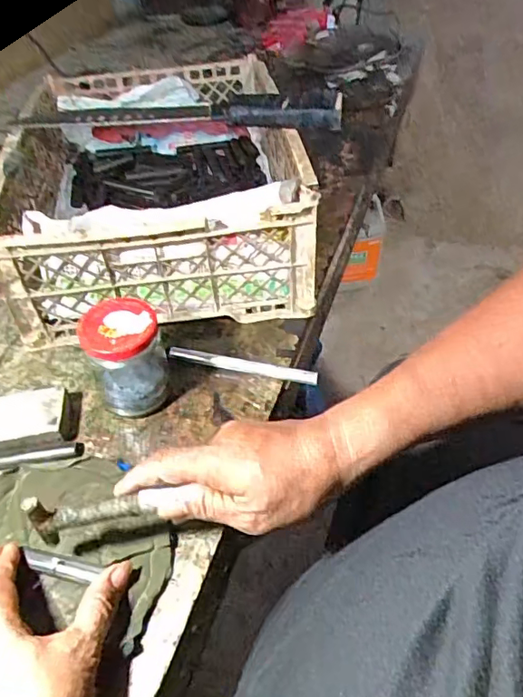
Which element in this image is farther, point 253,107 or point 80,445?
point 253,107

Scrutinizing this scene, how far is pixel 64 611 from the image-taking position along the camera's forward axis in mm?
380

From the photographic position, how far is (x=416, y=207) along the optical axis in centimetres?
153.3

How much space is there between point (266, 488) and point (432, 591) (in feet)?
0.41

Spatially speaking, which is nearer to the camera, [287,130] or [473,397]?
[473,397]

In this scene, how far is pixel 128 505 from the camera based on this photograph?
1.224ft

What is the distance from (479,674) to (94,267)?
441 mm

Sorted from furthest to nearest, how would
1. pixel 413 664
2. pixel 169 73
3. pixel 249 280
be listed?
1. pixel 169 73
2. pixel 249 280
3. pixel 413 664

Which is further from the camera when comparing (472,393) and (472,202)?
(472,202)

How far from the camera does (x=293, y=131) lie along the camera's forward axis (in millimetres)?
593

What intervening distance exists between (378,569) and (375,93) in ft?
3.00

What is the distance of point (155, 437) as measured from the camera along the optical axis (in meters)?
0.49

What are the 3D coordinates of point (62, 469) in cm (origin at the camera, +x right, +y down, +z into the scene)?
(-16.4, 9.9, 45.4)

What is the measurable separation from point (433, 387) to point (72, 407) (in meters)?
0.33

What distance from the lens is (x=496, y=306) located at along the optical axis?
1.195 feet

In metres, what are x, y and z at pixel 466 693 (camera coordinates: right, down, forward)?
(0.072, 0.122, 0.196)

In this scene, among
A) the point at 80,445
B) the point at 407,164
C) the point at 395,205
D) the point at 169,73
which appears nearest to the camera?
the point at 80,445

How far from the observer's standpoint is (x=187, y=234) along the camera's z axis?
495 millimetres

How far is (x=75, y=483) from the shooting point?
0.45 meters

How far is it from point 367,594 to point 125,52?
1179 millimetres

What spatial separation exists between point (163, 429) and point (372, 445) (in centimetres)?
21.2

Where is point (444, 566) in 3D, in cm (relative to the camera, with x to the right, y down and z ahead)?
(8.1, 9.7, 24.6)

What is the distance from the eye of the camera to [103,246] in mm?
489
